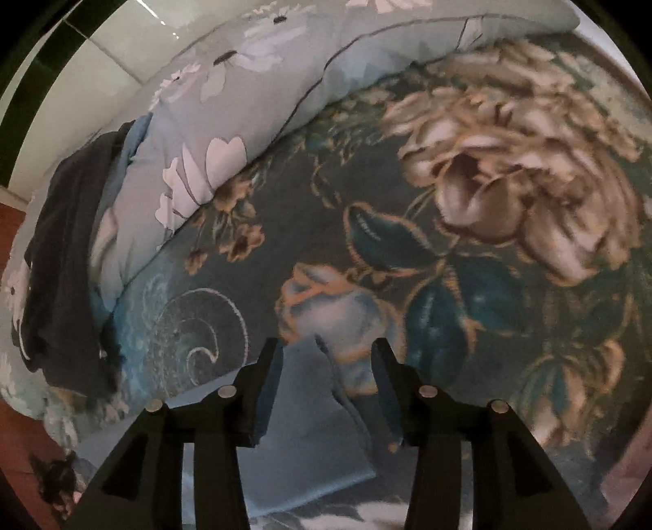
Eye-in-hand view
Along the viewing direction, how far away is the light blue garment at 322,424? Somewhere near 12.8 cm.
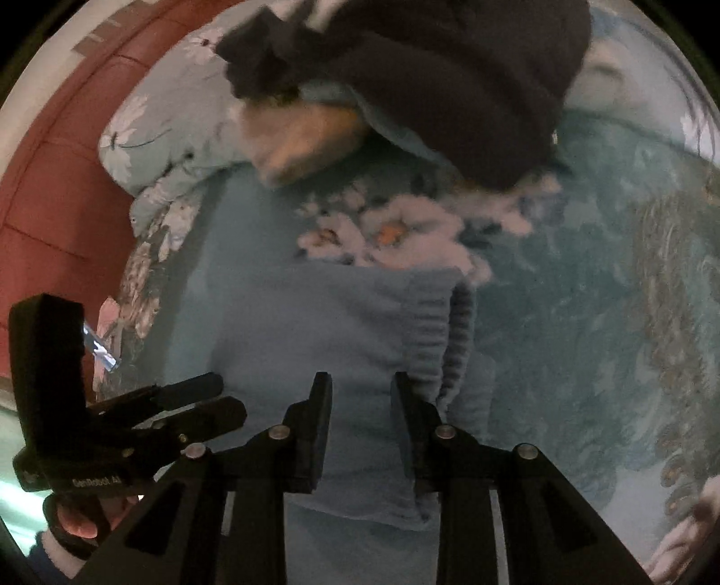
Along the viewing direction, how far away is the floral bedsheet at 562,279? Somewhere near 13.5 cm.
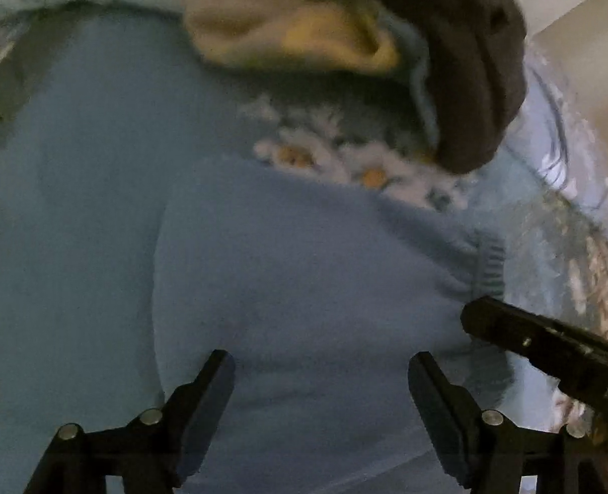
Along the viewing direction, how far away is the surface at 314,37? Somewhere near 17.5 cm.
